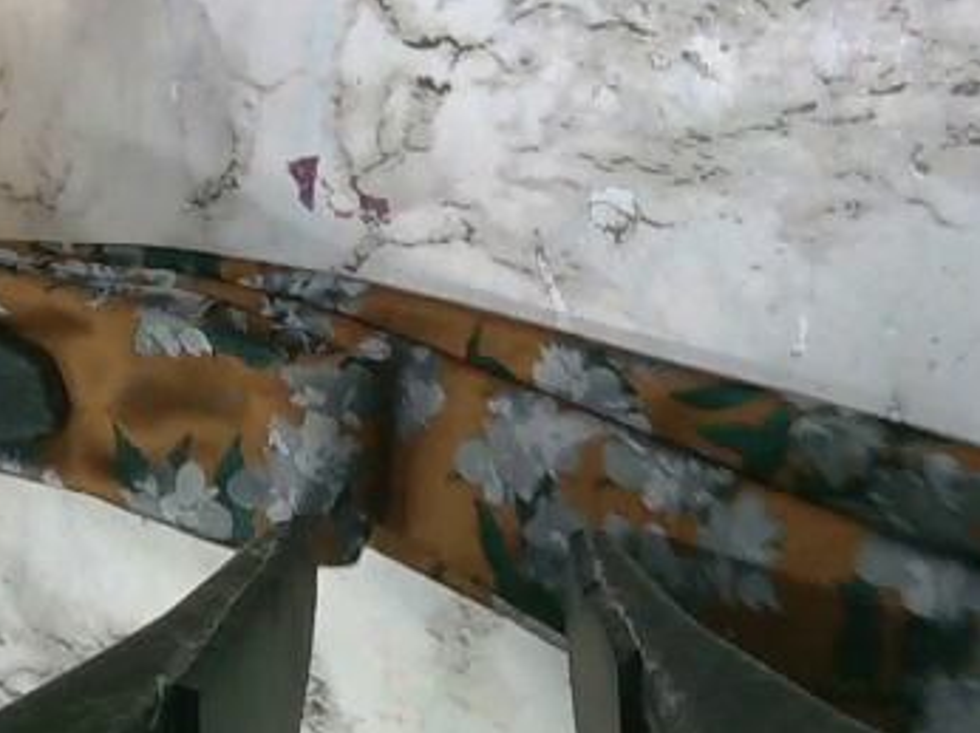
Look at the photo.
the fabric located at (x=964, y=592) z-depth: 0.125 meters.
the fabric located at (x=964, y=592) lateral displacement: Right by 0.061 meters.
